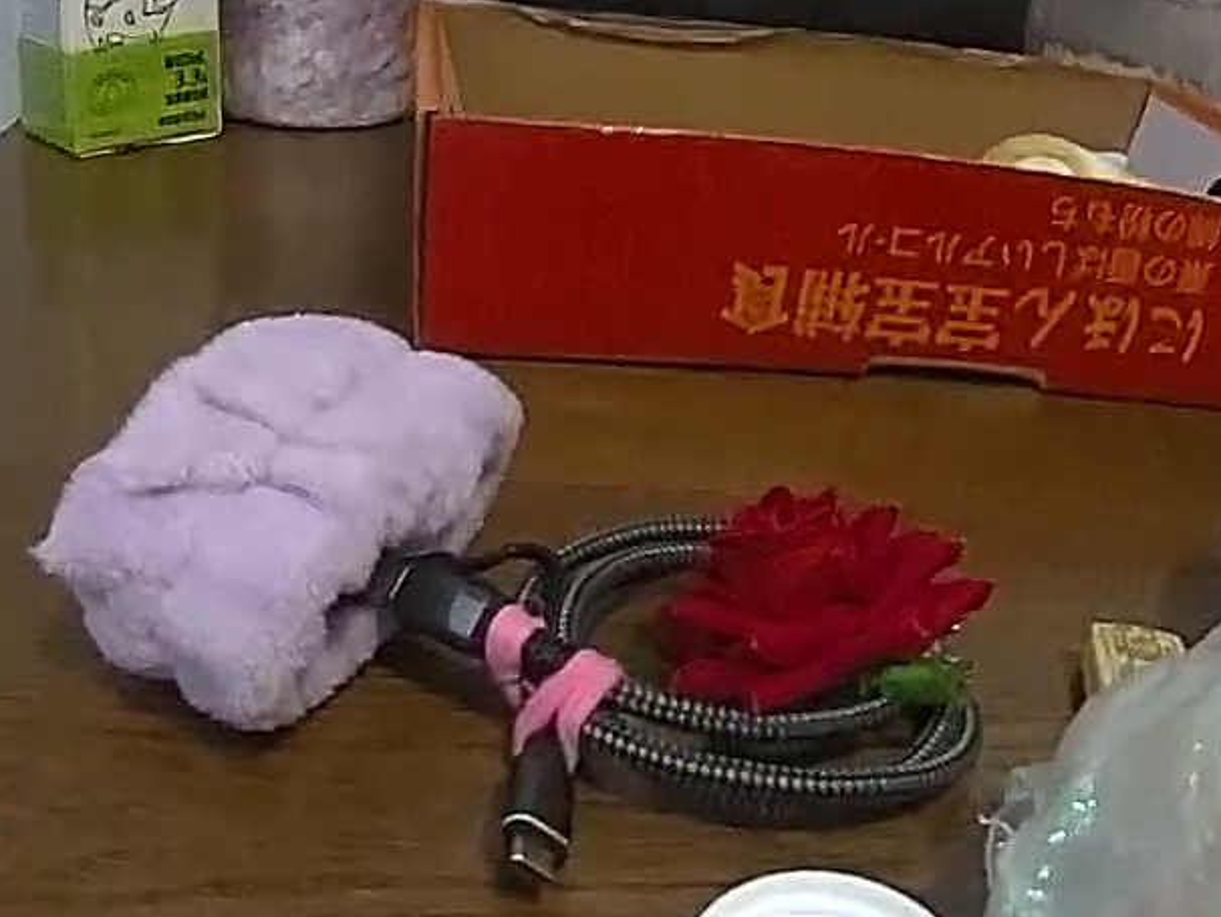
**Question:** What's the real length of the red fabric rose, longest dimension?
[a] 293 mm [b] 170 mm [c] 99 mm [d] 57 mm
**Answer:** d

**Question:** Compare the red cardboard box with the red fabric rose: which one is closer to the camera?
[a] the red cardboard box [b] the red fabric rose
**Answer:** b

